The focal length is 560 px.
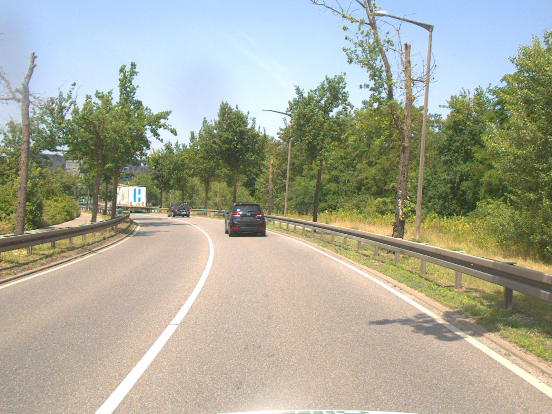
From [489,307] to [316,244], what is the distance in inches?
530

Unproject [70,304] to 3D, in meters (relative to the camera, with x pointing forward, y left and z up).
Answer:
(8.84, 3.21, -1.45)

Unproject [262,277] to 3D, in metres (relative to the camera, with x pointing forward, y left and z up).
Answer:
(12.18, 0.29, -1.47)

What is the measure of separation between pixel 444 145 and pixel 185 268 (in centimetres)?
3094

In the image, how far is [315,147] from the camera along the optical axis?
1123 inches

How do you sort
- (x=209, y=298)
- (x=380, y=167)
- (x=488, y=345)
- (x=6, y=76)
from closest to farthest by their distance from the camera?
(x=488, y=345) < (x=209, y=298) < (x=6, y=76) < (x=380, y=167)

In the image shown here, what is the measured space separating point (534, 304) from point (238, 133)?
43.2 m

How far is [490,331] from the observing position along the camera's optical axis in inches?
265

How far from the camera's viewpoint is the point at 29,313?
8.22m

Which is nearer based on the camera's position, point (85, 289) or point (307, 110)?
point (85, 289)

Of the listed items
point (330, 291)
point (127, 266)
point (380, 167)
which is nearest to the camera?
point (330, 291)

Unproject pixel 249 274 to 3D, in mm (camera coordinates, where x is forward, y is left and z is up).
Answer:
(12840, 600, -1466)

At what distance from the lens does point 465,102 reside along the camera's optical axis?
131 ft

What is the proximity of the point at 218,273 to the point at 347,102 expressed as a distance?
1881 centimetres

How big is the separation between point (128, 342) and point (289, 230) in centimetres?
2428

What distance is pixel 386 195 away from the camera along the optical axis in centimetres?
5216

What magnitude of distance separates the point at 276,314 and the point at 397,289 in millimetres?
3118

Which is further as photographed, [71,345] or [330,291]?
[330,291]

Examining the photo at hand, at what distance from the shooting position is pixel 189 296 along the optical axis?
9.79 m

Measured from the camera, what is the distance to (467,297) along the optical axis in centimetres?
872

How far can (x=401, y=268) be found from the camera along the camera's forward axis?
42.3 feet

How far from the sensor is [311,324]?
23.9 feet
